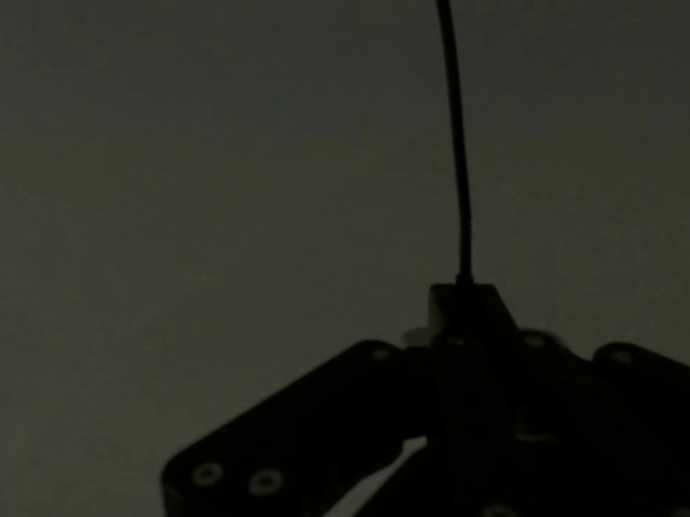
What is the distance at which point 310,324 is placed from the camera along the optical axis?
0.311 metres

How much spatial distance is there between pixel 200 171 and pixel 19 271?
153 mm

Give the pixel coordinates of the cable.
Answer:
(457, 129)

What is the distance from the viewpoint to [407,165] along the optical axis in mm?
242

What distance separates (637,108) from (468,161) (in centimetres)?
7.1

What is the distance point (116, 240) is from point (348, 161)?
0.145 meters

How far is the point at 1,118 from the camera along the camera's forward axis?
0.272 meters

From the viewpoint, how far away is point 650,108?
20.7cm

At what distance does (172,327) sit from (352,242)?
0.138 m

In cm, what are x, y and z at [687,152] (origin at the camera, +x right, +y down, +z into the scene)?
(14.4, -4.5, 21.4)

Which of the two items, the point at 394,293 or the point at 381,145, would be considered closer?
the point at 381,145

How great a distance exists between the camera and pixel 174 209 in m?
0.283

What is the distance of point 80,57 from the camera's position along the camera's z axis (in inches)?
9.63

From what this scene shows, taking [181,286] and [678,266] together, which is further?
[181,286]

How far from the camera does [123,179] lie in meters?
0.278

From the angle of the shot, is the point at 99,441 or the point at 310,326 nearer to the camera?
the point at 310,326

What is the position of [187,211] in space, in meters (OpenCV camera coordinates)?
(-0.082, -0.025, 0.282)

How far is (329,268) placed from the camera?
28.5 cm
